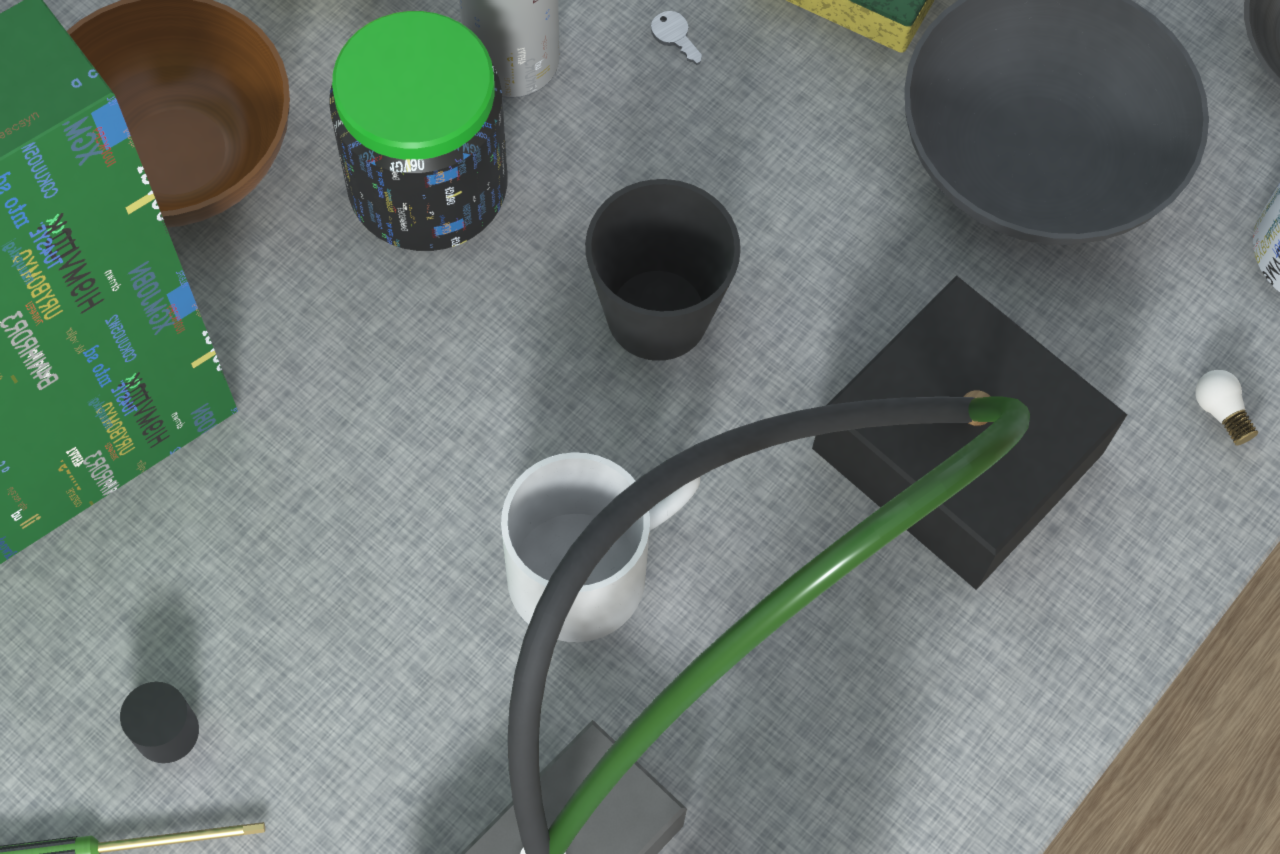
What's the depth to the bulb at pixel (1225, 404)? (in cm)
105.9cm
Q: distance between the bowl at pixel (191, 98) and the cylinder at pixel (159, 722)? (in cm)
36.2cm
For this image, determine the depth of the bowl at pixel (191, 98). (in cm)
113.0cm
depth of the mug at pixel (555, 524)
(in cm)
104.0cm
Guess how far the spot at pixel (1118, 697) is from the lens. (in cm)
101.6cm
How far away from the viewer does the spot at pixel (318, 500) sit? (in cm)
104.6cm
How far off is the cylinder at pixel (159, 722) from whoever took this picture? (in cm)
96.5cm
Going by depth from the camera, is the spot at pixel (677, 704) the nearer one relative to the spot at pixel (987, 6)? Write 1 for yes and 0 for no.
1
